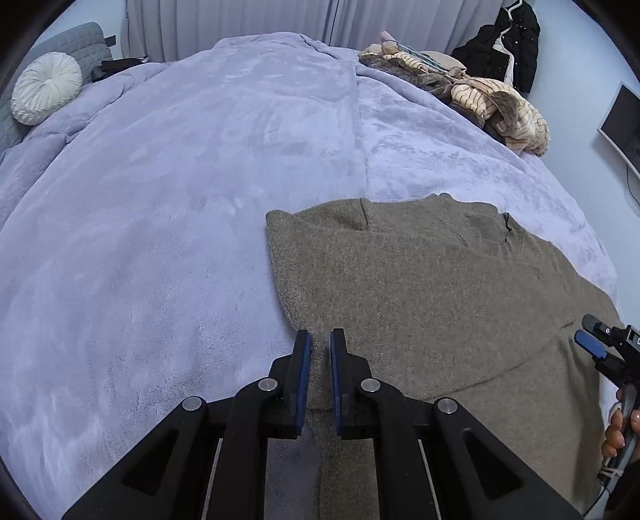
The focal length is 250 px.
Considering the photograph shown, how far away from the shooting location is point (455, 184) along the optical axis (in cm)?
28.4

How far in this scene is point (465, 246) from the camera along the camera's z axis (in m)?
0.217

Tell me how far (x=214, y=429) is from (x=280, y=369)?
0.037 metres

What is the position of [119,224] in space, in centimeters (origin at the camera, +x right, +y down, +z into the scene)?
(-18.5, -4.4, 16.5)

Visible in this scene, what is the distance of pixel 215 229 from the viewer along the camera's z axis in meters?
0.192

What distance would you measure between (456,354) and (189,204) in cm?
25.9

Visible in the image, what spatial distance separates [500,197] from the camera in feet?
0.937

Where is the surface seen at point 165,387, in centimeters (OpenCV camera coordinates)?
(-10.1, 7.4, 12.2)

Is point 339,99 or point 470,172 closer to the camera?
point 470,172

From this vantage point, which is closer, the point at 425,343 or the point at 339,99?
the point at 425,343

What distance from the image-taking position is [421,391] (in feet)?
0.476

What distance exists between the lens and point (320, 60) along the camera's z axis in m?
0.544

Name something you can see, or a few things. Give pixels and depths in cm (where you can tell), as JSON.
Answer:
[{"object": "lavender plush blanket", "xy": [180, 180], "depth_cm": 20.4}, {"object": "olive-brown knit sweater", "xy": [420, 288], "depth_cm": 18.5}, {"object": "round white cushion", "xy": [46, 93]}, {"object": "black jacket", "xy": [507, 41]}, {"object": "screen", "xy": [619, 124]}]

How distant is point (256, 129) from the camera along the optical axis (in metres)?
0.269

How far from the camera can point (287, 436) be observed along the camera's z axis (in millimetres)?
66

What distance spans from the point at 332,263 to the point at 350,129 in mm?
239

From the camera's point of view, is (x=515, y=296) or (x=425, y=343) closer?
(x=425, y=343)

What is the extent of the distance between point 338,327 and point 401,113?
43.3cm
